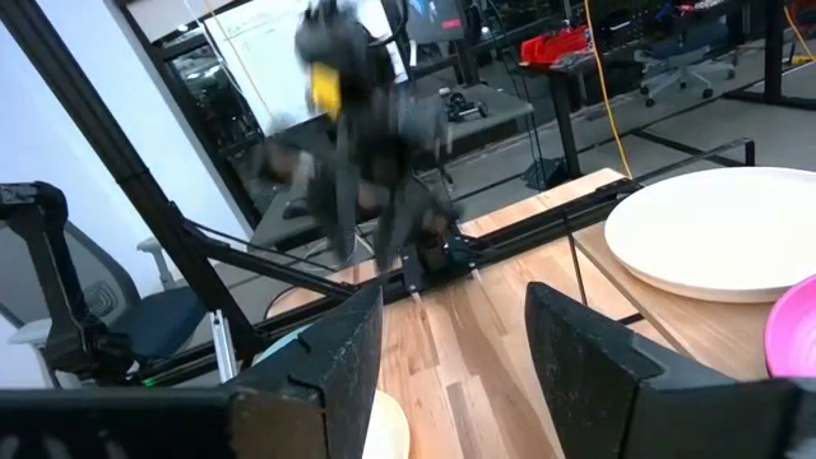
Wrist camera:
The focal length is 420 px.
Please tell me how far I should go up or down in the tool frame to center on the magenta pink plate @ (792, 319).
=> Move 77 mm down.
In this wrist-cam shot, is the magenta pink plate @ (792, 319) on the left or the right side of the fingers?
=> That's right.
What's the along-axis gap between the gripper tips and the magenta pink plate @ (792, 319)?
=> 109 mm in the pointing direction.
